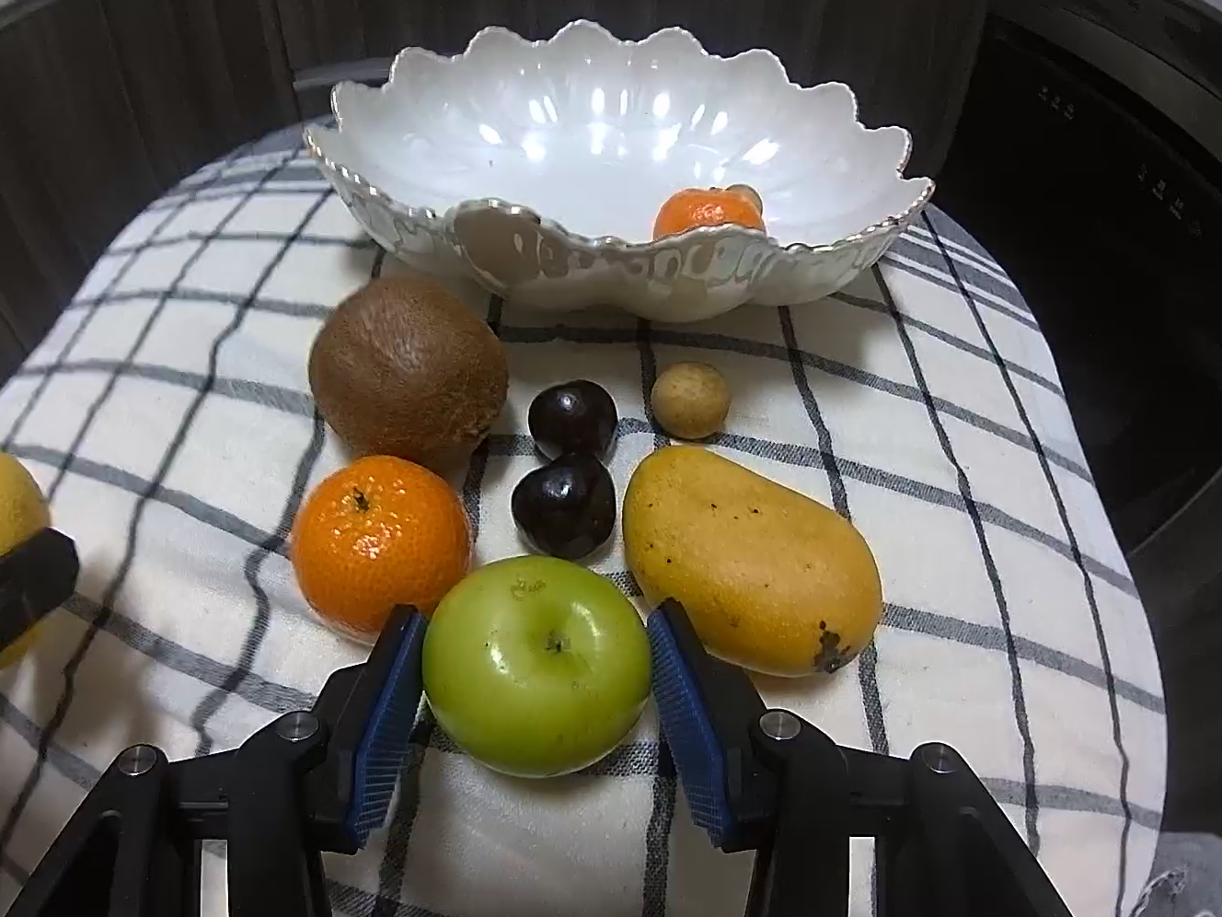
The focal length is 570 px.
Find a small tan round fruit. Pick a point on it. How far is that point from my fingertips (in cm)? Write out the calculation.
Where the fingertips would meet: at (540, 624), depth ≈ 12.9 cm
Small tan round fruit: at (691, 400), depth ≈ 17.0 cm
Forward = object depth - fingertip depth = 17.0 - 12.9 = 4.1 cm
Right of the fingertips ≈ 4.7 cm
Down from the fingertips ≈ -5.8 cm
Distance = √(forward² + right² + down²) = √(4.1² + 4.7² + (-5.8)²) = 8.5 cm
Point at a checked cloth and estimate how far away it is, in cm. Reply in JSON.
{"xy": [942, 424], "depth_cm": 18.7}
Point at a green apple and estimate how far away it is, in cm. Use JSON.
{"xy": [537, 664], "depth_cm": 9.9}
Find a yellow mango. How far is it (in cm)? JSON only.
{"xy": [749, 562], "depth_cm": 12.2}
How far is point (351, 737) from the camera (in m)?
0.074
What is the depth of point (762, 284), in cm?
16.1
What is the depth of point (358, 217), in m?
0.185
